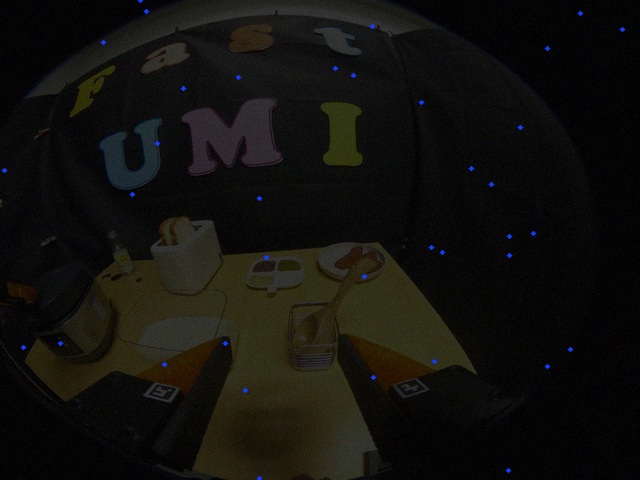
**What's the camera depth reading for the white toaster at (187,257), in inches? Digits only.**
17.6

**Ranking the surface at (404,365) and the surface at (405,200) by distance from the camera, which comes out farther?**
surface at (405,200)

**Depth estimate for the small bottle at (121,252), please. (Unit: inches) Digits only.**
19.5

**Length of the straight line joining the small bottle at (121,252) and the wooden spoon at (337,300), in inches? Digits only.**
28.6

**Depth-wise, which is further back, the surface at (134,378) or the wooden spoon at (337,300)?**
wooden spoon at (337,300)

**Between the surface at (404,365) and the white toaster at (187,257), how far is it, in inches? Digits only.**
20.2

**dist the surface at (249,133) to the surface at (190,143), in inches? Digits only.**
8.7

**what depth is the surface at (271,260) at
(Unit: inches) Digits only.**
25.7

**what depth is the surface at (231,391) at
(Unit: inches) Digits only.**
9.3

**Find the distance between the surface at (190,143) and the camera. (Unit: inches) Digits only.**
23.1

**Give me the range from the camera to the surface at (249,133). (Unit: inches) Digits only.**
25.4

